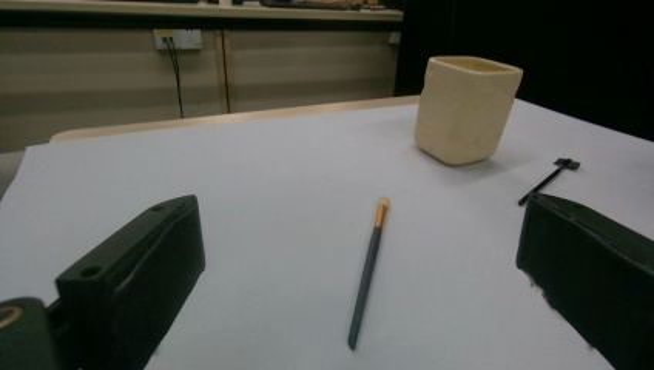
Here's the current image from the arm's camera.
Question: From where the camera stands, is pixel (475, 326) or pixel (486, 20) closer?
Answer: Pixel (475, 326), I think.

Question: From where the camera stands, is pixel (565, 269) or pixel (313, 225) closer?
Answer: Pixel (565, 269), I think.

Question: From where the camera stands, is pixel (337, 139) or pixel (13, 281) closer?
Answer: Pixel (13, 281), I think.

